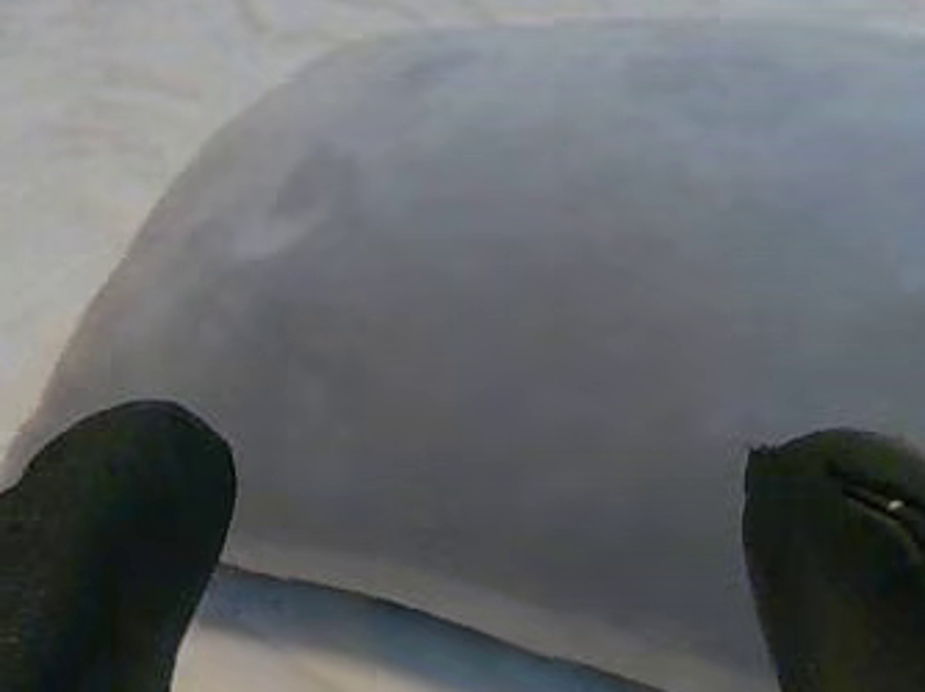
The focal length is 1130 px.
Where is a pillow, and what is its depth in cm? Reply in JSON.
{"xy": [491, 292], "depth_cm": 26.6}
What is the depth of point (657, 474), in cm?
24.2
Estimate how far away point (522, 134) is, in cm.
29.0
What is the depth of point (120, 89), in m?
0.74
